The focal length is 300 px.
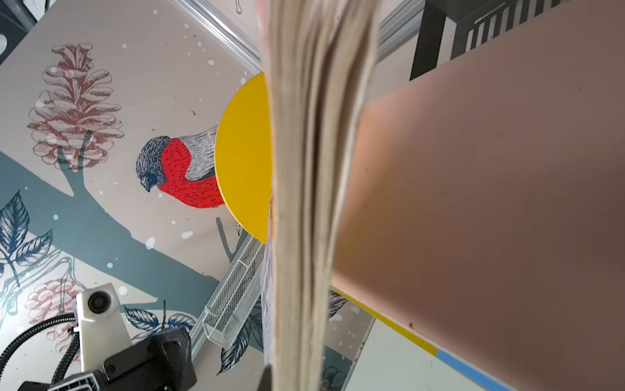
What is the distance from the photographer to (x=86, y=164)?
1.895 feet

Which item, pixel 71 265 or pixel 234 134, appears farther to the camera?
pixel 71 265

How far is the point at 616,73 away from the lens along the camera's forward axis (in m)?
0.141

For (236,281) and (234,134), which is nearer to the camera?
(234,134)

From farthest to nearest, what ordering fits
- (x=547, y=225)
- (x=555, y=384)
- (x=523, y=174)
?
(x=523, y=174)
(x=547, y=225)
(x=555, y=384)

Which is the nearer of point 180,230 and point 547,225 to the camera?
point 547,225

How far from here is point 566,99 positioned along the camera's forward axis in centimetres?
15.3

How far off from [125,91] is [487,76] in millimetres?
663

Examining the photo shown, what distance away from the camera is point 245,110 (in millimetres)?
322

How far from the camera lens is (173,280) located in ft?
2.079

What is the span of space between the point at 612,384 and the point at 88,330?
1.245 feet

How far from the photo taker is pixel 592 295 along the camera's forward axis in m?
0.103

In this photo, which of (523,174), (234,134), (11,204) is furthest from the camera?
(11,204)

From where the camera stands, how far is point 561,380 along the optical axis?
9.7 cm

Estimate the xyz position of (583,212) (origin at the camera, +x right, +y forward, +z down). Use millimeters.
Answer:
(99, 120, 6)

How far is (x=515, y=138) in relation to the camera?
16.5cm

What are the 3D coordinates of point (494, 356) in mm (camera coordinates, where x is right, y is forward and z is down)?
(66, 114, 55)

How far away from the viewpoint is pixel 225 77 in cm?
70.6

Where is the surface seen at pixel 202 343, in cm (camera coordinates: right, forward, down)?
(-23.2, 60.7, 29.1)

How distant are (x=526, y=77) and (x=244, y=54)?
642 mm

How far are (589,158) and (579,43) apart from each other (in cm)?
7.3

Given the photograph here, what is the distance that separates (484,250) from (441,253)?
0.87 inches

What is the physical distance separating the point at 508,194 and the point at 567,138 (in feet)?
0.101
